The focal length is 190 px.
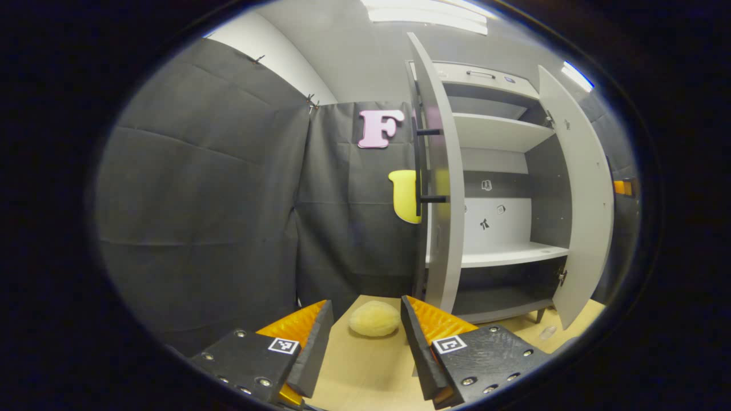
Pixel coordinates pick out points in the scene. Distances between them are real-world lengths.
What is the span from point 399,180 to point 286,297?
0.912 m

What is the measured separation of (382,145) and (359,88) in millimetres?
1977

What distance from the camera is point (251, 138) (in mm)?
683

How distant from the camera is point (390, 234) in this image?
89.5 cm

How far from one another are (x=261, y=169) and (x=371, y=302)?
0.832 m

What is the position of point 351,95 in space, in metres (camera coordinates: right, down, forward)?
(-0.213, -1.996, 2.305)

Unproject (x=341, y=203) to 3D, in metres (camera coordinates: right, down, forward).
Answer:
(-0.124, -0.031, 0.956)

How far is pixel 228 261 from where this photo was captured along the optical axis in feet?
1.811

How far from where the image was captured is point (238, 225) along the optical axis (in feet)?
2.047

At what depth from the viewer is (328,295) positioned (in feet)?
3.012

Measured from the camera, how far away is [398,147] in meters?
0.966

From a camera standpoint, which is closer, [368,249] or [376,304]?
[376,304]

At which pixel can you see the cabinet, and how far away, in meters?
[497,171], 0.612 meters

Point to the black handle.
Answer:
[418, 175]

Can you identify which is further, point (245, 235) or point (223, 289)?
point (245, 235)

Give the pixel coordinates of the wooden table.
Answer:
[365,377]

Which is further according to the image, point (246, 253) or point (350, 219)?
point (350, 219)

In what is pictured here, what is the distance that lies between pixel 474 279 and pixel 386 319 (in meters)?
0.387

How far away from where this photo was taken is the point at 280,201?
853mm

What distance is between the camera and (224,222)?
0.561 metres
